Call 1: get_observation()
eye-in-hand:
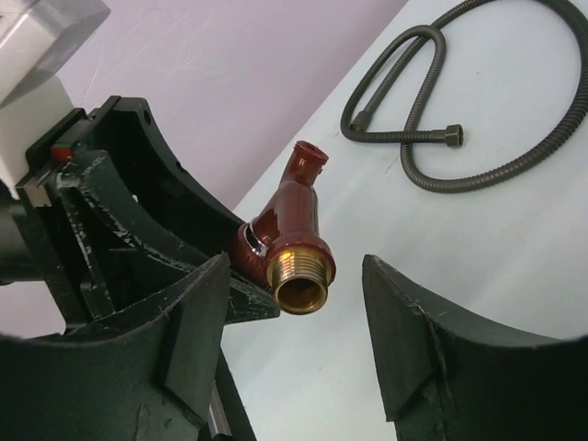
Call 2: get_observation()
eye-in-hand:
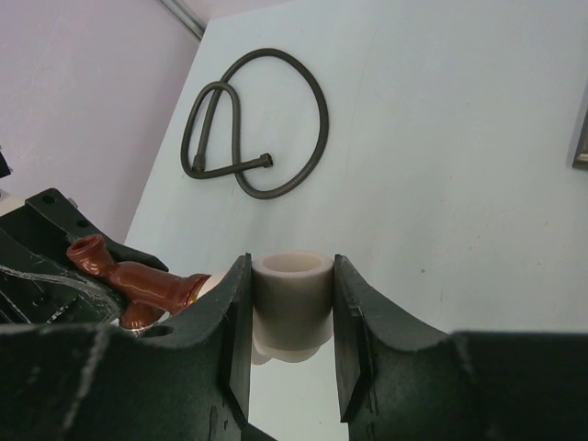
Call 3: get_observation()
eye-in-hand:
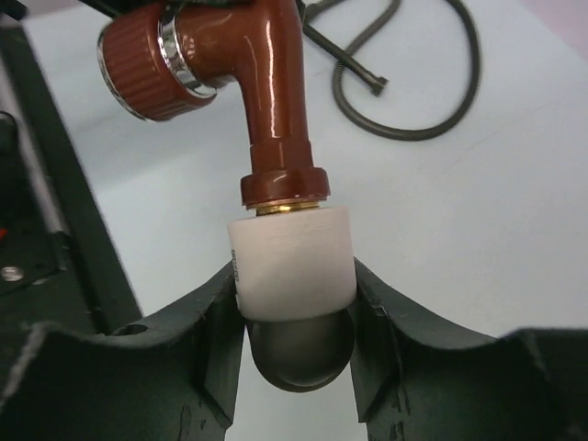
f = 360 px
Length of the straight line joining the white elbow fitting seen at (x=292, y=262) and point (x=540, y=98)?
22.0 inches
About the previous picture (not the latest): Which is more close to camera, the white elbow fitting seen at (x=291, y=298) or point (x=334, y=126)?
The white elbow fitting seen at (x=291, y=298)
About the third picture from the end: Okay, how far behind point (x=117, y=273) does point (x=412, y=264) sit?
7.3 inches
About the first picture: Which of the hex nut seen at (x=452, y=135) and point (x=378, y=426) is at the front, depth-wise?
Point (x=378, y=426)
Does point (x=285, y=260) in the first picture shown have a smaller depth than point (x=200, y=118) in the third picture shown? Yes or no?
Yes
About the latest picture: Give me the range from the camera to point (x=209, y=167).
15.9 inches
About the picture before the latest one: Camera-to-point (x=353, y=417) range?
3.9 inches
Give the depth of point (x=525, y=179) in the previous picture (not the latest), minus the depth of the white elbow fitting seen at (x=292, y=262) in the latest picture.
11.4 inches
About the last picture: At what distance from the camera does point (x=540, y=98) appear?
19.6 inches
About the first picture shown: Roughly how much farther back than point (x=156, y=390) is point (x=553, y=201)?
8.3 inches
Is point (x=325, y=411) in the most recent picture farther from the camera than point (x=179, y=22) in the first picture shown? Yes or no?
No
